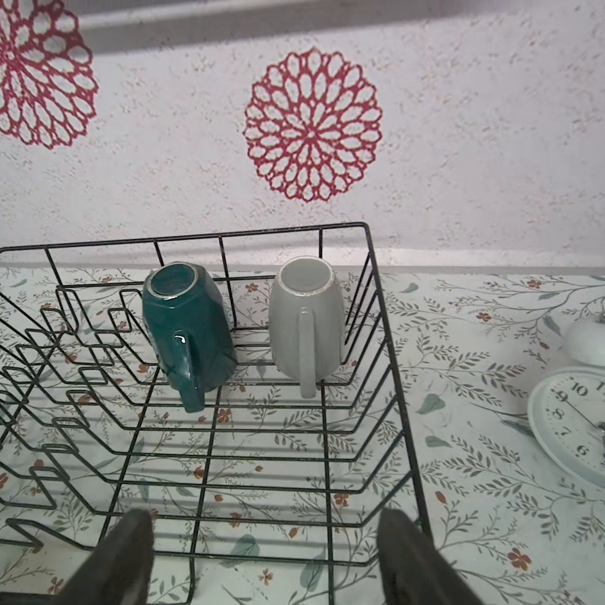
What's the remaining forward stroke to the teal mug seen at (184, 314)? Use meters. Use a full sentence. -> Counting only the direction the gripper points, the teal mug seen at (184, 314) is ahead of the jaw tips by 0.239 meters.
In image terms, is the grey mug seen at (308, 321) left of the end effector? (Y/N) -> N.
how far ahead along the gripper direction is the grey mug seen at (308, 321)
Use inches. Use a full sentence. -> The along-axis distance from the fingertips to the grey mug seen at (308, 321) works out to 9.1 inches.
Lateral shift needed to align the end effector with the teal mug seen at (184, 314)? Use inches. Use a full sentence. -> Lining my fingers up with the teal mug seen at (184, 314) takes a sideways move of 3.0 inches left.
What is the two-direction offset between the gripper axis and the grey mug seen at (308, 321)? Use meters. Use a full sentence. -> The alignment correction needed for the grey mug seen at (308, 321) in the end effector's frame is 0.036 meters right and 0.057 meters down.
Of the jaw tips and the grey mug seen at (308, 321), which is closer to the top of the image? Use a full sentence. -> The grey mug seen at (308, 321) is nearer the top of the image than the jaw tips.
